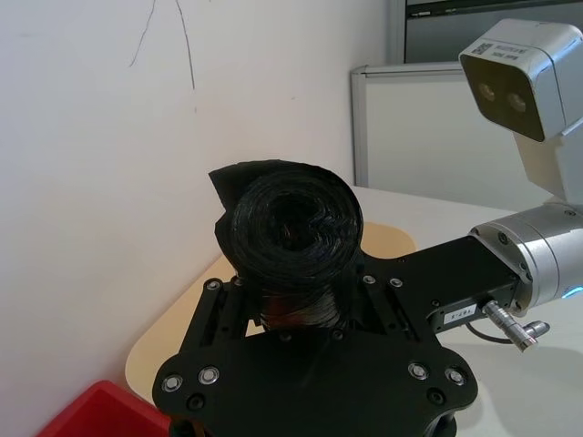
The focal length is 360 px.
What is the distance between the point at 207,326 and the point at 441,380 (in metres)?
0.08

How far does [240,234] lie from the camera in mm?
119

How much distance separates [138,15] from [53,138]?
14.6 cm

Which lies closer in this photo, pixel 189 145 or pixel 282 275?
pixel 282 275

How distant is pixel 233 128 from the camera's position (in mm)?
498

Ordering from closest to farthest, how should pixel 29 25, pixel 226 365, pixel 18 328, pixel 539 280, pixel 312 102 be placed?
pixel 226 365 → pixel 539 280 → pixel 29 25 → pixel 18 328 → pixel 312 102

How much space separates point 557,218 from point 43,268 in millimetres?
398

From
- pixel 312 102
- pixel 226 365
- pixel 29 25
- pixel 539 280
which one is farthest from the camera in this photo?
pixel 312 102

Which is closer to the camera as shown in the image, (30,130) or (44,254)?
(30,130)

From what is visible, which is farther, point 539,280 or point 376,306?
point 539,280

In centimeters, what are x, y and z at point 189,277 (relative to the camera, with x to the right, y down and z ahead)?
(-13.9, 8.0, 49.4)

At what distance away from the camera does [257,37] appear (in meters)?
0.49

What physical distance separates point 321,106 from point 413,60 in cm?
35.6

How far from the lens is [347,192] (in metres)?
0.12

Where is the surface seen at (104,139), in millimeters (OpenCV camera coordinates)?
(-181, -77, 346)

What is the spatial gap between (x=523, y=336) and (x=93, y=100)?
37.5 centimetres

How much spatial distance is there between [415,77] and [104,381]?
27.89 inches

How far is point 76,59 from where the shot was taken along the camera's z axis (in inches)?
12.14

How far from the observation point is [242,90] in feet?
1.62

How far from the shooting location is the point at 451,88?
2.239ft

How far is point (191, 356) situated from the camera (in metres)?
0.11

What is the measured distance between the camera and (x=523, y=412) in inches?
15.57

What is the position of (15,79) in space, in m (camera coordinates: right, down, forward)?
(-0.212, -0.108, 0.274)
